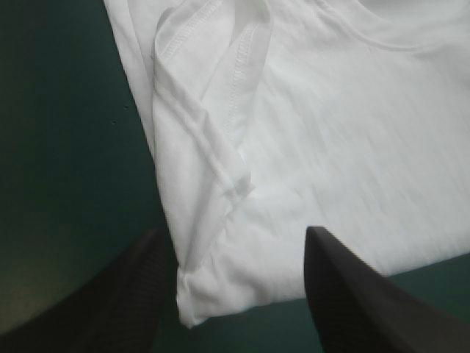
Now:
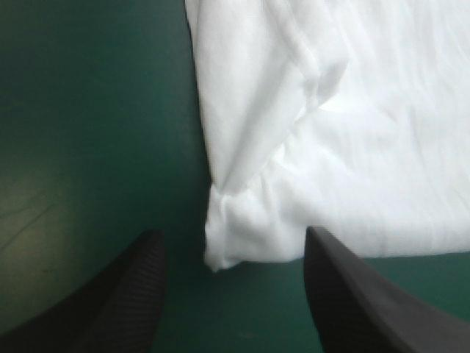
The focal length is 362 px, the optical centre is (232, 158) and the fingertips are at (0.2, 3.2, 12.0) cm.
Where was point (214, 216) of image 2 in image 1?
[181, 290]
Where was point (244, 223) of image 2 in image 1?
[202, 290]
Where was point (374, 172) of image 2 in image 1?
[293, 235]
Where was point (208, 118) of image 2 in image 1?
[170, 221]
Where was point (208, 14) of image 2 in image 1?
[161, 154]
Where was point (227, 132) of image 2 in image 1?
[183, 229]
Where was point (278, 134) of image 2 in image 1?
[214, 228]
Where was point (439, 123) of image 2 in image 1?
[334, 192]
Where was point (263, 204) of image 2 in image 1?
[213, 274]
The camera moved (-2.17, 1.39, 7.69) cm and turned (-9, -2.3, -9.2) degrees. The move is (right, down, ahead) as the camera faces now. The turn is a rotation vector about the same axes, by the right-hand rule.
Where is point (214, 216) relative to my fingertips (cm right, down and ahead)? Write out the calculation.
Same point in image 1: (181, 290)
Lens distortion: small
With the camera's turn undone = (181, 290) rotated by (9, 2.3, 9.2) degrees = (182, 220)
Shift in x = 182 - 214 = -32 px
Pixels from centre = 182 - 232 = -50 px
Depth = (focal length * move right - pixels from centre * move ahead) / shift = (362 * (-2.17) - (-50) * 7.69) / (-32) = (-785.54 - (-384.5)) / (-32) = -401.04 / (-32) = 12.5 cm
Right of the camera = (x - centre x) * depth / focal length = (214 - 232) * 12.5 / 362 = -0.6 cm
Down from the camera = (y - centre y) * depth / focal length = (216 - 158) * 12.5 / 362 = 2.0 cm
From the fingertips = (right, down, depth) - fingertips = (-0.6, 2.0, 12.5) - (0.2, 3.2, 12.0) = (-0.8, -1.2, 0.5) cm
Would closing now pinch that exact spot? maybe
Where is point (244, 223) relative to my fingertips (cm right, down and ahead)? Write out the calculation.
Same point in image 1: (202, 290)
Lens distortion: small
With the camera's turn undone = (202, 290) rotated by (9, 2.3, 9.2) degrees = (202, 224)
Shift in x = 202 - 244 = -42 px
Pixels from centre = 202 - 232 = -30 px
Depth = (focal length * move right - pixels from centre * move ahead) / shift = (362 * (-2.17) - (-30) * 7.69) / (-42) = (-785.54 - (-230.7)) / (-42) = -554.84 / (-42) = 13.2 cm
Right of the camera = (x - centre x) * depth / focal length = (244 - 232) * 13.2 / 362 = 0.4 cm
Down from the camera = (y - centre y) * depth / focal length = (223 - 158) * 13.2 / 362 = 2.4 cm
From the fingertips = (right, down, depth) - fingertips = (0.4, 2.4, 13.2) - (0.2, 3.2, 12.0) = (0.2, -0.8, 1.2) cm
Would closing now pinch that exact spot? maybe
